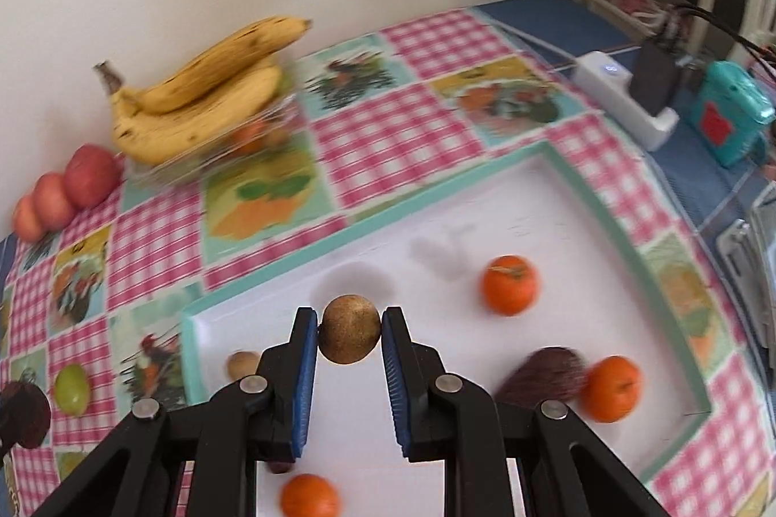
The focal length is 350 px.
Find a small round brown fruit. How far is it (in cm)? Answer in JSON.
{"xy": [349, 329], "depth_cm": 12.1}
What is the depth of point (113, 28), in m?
0.296
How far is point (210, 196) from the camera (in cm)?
31.1
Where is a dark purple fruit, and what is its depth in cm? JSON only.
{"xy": [547, 369], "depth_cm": 14.9}
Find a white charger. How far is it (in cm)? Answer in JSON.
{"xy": [627, 100], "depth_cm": 22.7}
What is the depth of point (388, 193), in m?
0.260
